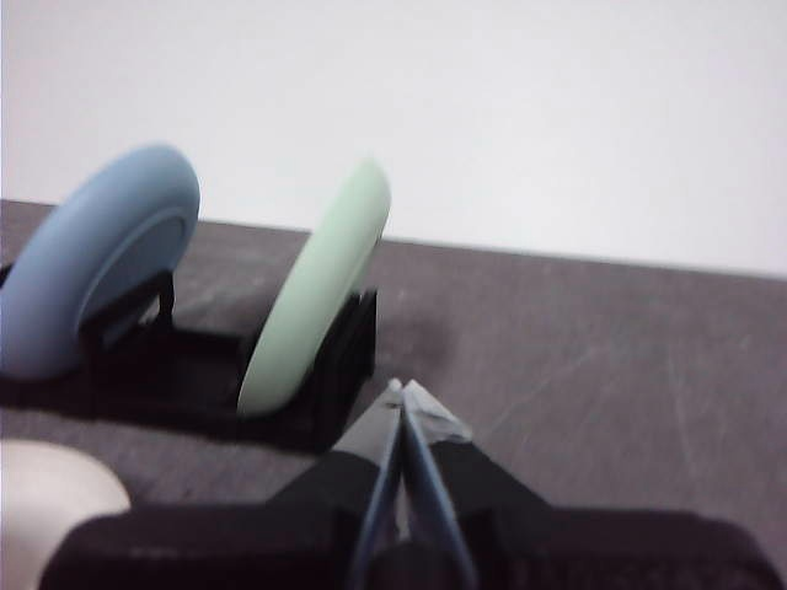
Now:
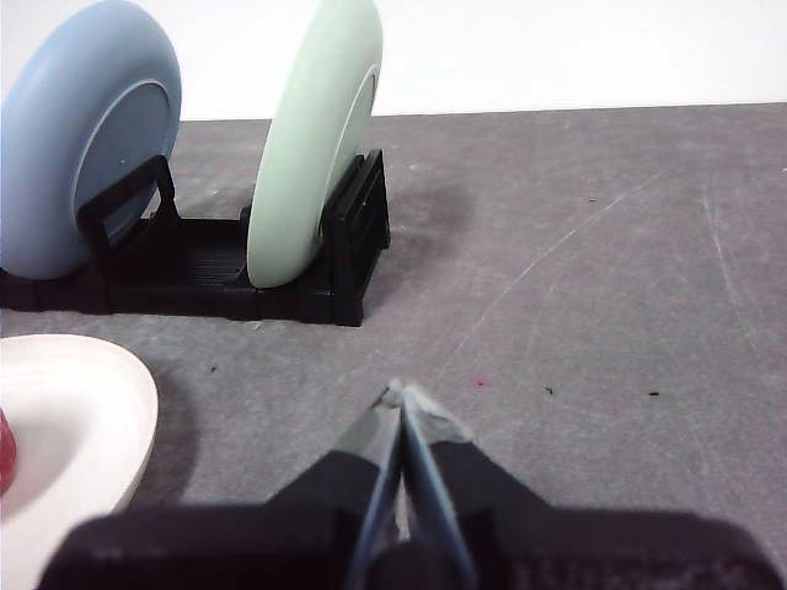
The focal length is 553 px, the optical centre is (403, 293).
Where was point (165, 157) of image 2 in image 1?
[171, 271]
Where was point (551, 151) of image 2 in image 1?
[531, 296]
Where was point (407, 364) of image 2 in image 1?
hidden
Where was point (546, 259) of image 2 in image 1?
[521, 409]
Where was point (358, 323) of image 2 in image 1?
hidden
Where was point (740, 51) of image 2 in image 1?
[707, 223]
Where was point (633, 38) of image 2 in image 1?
[611, 201]
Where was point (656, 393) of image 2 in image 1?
hidden
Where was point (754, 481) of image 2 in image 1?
out of view
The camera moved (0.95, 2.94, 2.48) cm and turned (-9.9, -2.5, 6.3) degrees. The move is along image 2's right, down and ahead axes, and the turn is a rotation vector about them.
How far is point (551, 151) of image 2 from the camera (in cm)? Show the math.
Same point in image 1: (531, 296)
Lens distortion: small
With the camera's turn undone = (531, 296) rotated by (9.9, 2.5, -6.3) degrees = (553, 183)
Shift in y = 183 - 151 = 32 px
Pixels from centre = 183 - 293 = -110 px
Depth = (focal length · move down - pixels from centre · move ahead) / shift = (553 · 2.94 - (-110) · 2.48) / 32 = (1625.82 - (-272.8)) / 32 = 1898.62 / 32 = 59.3 cm
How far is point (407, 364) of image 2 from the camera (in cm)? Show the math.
Same point in image 1: hidden, so can't triangulate
Depth ≈ 32.8 cm
